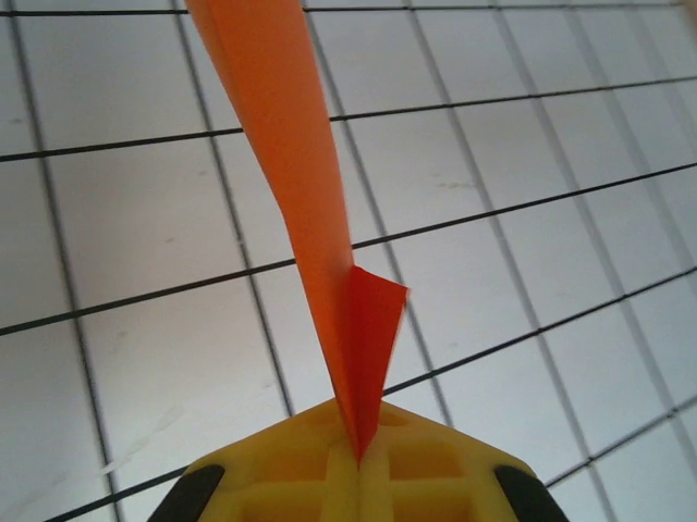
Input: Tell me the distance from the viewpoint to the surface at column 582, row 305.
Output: 35.3 centimeters
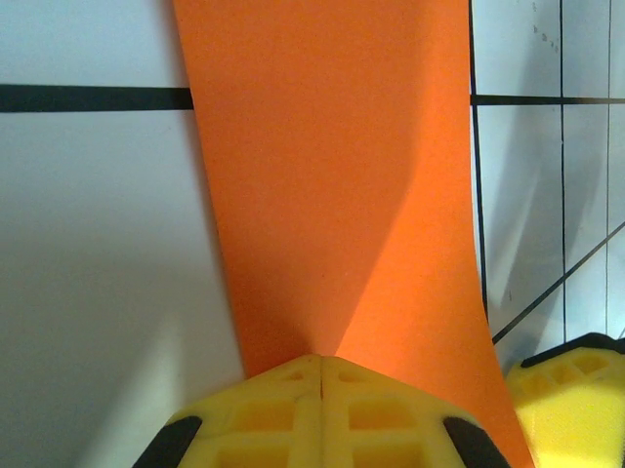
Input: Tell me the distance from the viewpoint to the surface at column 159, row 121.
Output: 6.9 centimeters
